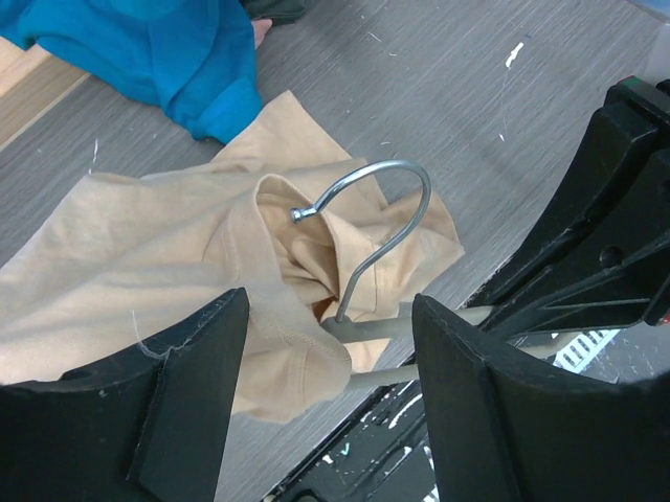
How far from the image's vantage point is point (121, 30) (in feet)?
1.165

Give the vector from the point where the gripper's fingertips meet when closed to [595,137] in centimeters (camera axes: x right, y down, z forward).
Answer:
(10.6, -6.3, 1.3)

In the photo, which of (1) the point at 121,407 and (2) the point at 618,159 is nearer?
(1) the point at 121,407

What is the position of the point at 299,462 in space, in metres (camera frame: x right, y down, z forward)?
(-0.036, 0.213, 0.413)

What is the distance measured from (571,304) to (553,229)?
1.48 inches

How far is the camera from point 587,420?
4.9 centimetres

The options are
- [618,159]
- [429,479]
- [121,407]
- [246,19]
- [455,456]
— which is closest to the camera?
[121,407]

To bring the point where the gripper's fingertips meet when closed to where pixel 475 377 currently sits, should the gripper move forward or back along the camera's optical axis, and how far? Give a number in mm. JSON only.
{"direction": "back", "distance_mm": 65}

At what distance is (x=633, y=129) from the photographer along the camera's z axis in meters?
0.149

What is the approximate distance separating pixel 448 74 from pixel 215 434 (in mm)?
428

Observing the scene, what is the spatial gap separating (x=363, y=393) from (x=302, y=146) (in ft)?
0.850

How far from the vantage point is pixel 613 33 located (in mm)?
442

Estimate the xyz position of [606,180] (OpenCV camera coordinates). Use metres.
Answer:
(0.107, -0.029, 0.160)

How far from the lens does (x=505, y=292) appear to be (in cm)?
20.3

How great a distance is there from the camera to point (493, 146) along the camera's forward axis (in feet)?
1.416

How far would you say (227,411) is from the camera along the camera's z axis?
0.124m

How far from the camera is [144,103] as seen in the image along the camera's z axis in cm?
41.8

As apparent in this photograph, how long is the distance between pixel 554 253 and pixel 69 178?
440 millimetres

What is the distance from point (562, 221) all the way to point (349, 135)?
0.282m

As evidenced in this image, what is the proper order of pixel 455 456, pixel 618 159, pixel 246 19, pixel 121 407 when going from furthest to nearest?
pixel 246 19 → pixel 618 159 → pixel 455 456 → pixel 121 407

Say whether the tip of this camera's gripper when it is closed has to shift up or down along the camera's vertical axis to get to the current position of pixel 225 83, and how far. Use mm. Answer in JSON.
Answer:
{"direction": "up", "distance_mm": 176}

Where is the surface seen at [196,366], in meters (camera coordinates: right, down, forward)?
(-0.032, 0.027, 0.095)

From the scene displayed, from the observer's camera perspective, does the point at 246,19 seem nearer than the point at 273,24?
Yes

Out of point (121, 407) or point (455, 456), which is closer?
point (121, 407)

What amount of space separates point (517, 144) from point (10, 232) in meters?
0.529

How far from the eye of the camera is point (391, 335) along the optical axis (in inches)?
7.32

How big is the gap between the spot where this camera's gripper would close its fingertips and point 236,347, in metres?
0.037
